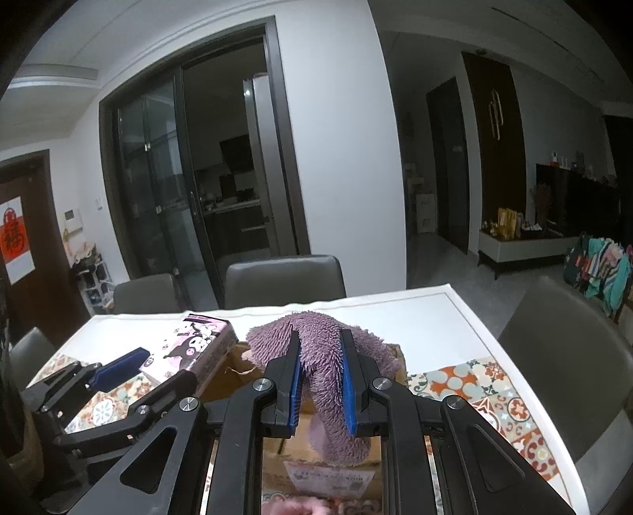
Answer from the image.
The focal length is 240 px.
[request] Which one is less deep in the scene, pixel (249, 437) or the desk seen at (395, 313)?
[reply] That's pixel (249, 437).
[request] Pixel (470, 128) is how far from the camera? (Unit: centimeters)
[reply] I'd say 180.5 cm.
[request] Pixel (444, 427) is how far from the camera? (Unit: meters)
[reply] Looks like 0.057 m.
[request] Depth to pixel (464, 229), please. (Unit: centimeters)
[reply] I'd estimate 251.8 cm.
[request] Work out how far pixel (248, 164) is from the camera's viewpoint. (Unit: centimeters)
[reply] 320.8 cm from the camera.
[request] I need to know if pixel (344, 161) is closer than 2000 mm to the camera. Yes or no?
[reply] Yes
